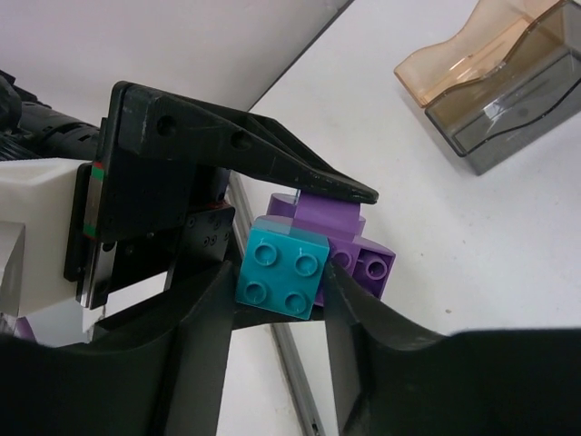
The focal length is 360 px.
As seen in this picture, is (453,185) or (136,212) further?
(453,185)

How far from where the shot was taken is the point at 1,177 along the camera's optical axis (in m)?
0.11

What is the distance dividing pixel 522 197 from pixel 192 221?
34.6 centimetres

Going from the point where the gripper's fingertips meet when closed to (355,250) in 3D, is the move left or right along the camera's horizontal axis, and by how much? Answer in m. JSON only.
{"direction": "right", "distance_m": 0.033}

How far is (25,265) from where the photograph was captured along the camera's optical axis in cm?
12.4

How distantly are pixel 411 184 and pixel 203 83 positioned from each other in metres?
0.51

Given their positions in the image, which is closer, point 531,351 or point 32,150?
point 531,351

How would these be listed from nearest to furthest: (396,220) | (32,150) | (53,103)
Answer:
(32,150) < (396,220) < (53,103)

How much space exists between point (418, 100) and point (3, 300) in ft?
1.36

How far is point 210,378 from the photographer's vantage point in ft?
0.31

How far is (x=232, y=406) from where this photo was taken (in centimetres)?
54.4

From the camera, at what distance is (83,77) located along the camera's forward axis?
0.65 metres

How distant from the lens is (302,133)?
0.62 m

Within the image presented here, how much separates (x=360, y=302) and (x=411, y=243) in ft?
1.19

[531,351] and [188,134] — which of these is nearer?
[531,351]

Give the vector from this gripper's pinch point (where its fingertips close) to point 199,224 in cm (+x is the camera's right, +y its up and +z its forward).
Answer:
(-4.5, 1.7, 4.4)

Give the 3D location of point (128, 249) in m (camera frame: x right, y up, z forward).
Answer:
(-0.078, -0.014, 0.170)

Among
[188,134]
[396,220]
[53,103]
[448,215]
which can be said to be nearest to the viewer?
[188,134]

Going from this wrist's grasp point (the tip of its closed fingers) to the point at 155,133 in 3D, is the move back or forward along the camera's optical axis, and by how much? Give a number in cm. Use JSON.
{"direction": "back", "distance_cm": 2.4}

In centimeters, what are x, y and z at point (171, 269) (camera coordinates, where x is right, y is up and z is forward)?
(-6.4, -2.6, 18.9)

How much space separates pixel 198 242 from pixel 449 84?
0.41 metres

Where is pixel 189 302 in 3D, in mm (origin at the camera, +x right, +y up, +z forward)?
(-28, -22, 98)

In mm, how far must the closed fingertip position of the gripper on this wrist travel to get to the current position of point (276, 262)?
7

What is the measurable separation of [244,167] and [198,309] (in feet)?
0.25

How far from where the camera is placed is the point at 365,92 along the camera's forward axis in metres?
0.55

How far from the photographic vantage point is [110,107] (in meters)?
0.12

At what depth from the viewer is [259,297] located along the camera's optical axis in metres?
0.14
